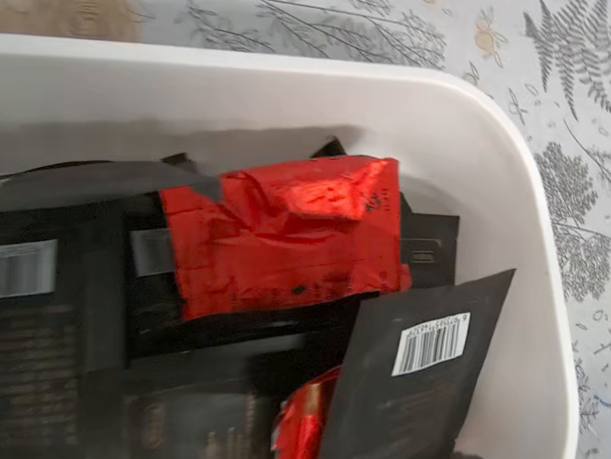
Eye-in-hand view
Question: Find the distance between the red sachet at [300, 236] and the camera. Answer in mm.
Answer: approximately 158 mm

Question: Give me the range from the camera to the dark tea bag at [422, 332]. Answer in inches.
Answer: approximately 5.8 in

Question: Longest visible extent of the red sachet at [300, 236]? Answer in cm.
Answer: approximately 8.0 cm

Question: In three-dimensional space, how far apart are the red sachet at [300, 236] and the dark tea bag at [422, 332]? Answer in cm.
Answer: approximately 5.0 cm

